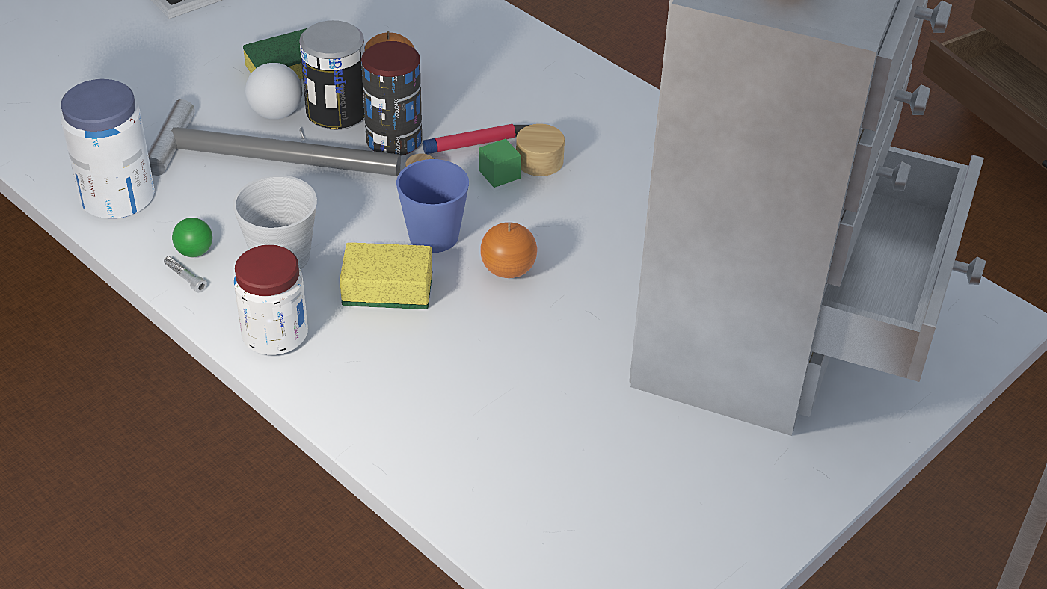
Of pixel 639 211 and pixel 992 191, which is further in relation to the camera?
pixel 992 191

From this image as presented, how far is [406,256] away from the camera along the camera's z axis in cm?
163.1

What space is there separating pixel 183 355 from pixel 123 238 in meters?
0.875

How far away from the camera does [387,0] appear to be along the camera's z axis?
204.1cm

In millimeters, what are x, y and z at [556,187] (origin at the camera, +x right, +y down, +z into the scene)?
(38, -122, 1777)

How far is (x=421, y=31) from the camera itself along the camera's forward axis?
199.2cm

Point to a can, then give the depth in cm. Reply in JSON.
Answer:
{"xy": [333, 74], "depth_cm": 178.2}

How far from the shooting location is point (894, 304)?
1505 millimetres

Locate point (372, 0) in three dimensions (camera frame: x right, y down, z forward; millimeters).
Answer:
(-198, -386, 2041)

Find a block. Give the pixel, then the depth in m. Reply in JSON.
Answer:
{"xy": [499, 163], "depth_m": 1.753}

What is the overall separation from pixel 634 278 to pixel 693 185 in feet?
1.071

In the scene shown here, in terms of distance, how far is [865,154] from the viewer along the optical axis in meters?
1.289

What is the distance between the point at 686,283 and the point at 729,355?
0.299 feet

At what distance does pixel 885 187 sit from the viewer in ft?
5.293

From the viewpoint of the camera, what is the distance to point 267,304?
152.1 centimetres

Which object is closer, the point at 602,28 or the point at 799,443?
the point at 799,443

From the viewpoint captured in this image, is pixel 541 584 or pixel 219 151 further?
pixel 219 151

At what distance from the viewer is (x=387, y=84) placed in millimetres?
1733

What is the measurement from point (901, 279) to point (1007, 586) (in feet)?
2.849
